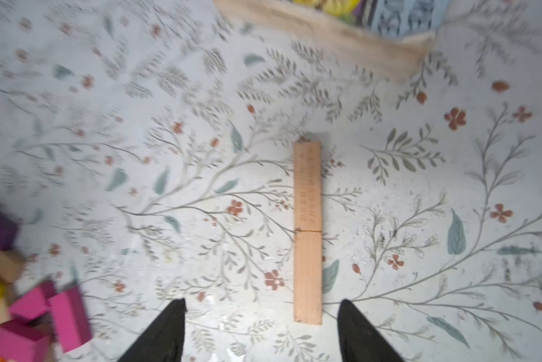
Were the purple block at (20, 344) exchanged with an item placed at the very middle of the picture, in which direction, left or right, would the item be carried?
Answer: left
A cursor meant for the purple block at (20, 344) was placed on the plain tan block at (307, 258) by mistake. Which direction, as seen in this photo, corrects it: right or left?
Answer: left
